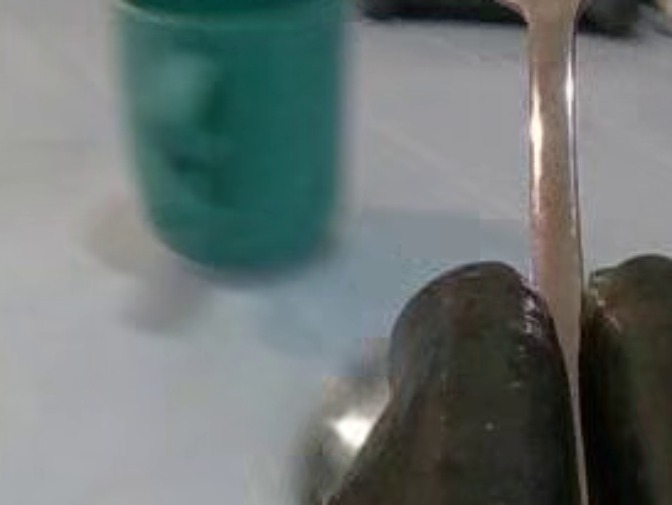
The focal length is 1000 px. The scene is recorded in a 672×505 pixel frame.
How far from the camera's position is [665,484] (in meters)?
0.06

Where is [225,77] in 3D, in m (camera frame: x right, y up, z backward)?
(-0.032, 0.052, -0.305)

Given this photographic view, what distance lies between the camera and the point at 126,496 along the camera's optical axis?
0.26 meters

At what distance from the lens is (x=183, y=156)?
0.32 meters

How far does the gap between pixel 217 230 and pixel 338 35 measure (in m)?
0.07

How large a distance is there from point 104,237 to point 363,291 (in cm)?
10.2

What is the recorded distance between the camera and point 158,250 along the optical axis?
0.37m

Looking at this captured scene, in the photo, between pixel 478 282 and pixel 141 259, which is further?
pixel 141 259

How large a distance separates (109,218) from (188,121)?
10.3cm

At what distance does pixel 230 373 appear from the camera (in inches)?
11.95

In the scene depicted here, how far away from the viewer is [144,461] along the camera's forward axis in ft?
0.88

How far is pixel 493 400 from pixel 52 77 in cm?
52.2

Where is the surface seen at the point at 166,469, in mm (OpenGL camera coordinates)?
(-43, -56, -266)

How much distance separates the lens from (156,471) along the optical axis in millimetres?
265

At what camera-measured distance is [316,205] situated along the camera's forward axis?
348 mm

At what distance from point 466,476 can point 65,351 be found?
269 millimetres

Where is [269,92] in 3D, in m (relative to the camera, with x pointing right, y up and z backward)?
(-0.020, 0.049, -0.313)

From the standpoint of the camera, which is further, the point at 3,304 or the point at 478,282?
the point at 3,304

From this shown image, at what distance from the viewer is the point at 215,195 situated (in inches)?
12.81

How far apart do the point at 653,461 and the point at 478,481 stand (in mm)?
12
